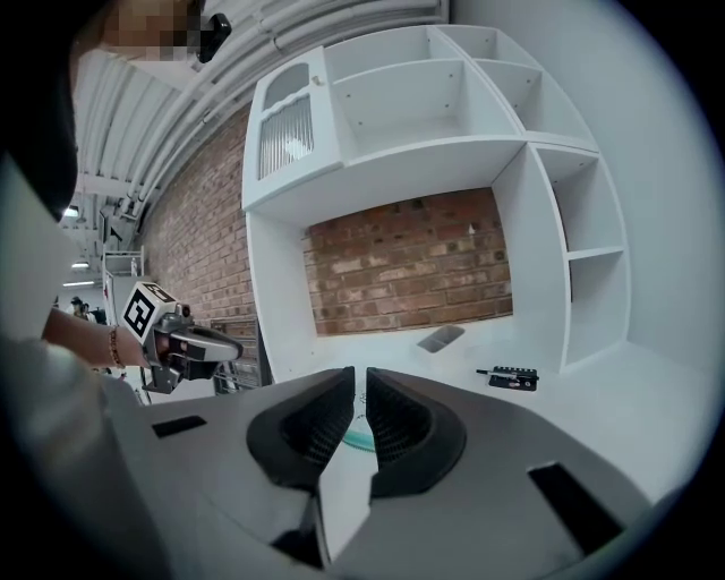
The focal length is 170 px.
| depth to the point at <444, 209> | 0.552 m |
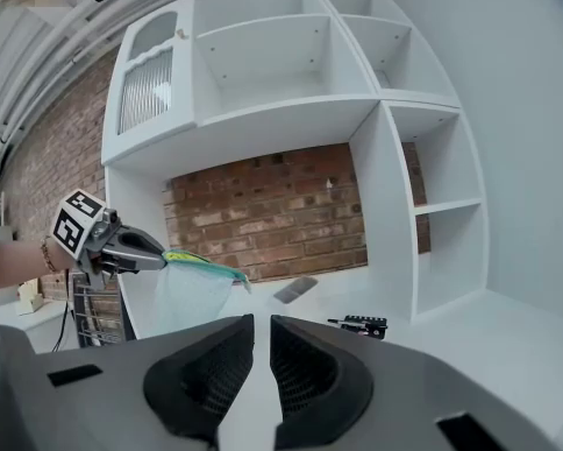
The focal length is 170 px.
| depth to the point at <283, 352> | 0.088 m |
